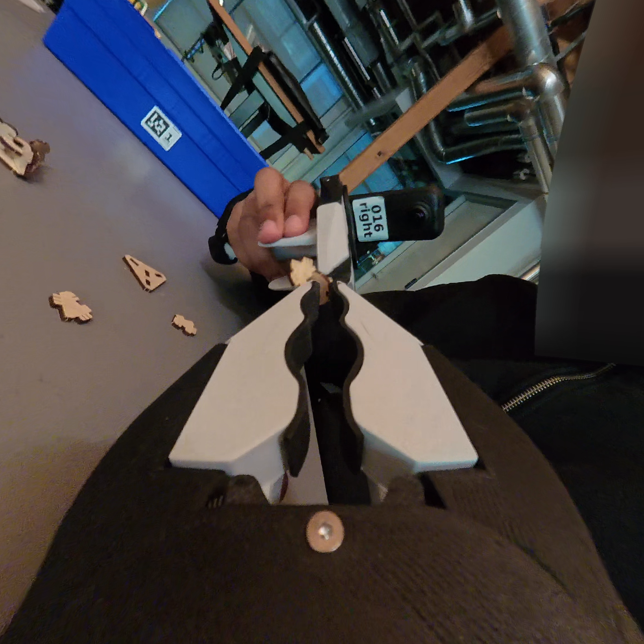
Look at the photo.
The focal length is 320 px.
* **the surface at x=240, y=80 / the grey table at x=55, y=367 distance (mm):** 1674
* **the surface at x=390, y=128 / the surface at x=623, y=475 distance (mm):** 3064
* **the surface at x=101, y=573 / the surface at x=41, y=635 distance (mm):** 9
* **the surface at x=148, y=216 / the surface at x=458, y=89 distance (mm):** 3213
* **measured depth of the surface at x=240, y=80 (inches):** 54
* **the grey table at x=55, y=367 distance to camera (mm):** 126
